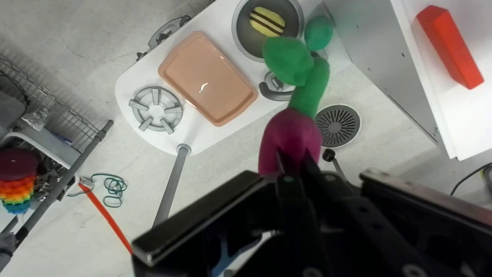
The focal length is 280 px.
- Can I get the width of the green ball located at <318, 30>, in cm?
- 5.8 cm
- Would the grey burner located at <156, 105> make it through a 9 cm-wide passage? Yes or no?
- no
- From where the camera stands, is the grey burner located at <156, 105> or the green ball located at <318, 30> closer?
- the green ball
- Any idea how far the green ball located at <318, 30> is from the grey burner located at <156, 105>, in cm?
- 44.1 cm
